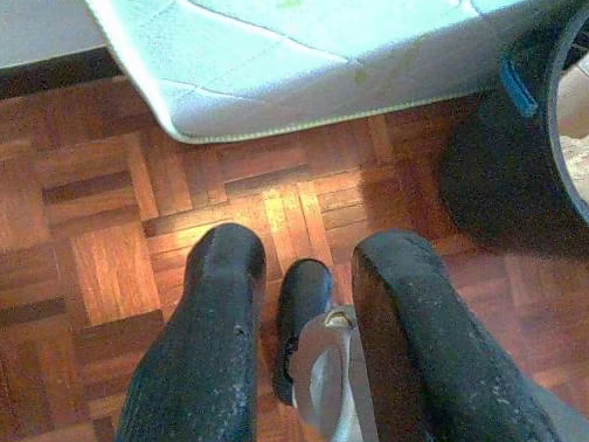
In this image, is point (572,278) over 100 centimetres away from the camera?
No
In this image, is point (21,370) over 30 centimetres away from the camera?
Yes
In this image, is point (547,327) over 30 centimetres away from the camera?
Yes
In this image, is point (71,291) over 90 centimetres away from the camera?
No
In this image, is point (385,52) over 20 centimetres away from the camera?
Yes
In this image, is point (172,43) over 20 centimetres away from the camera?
Yes
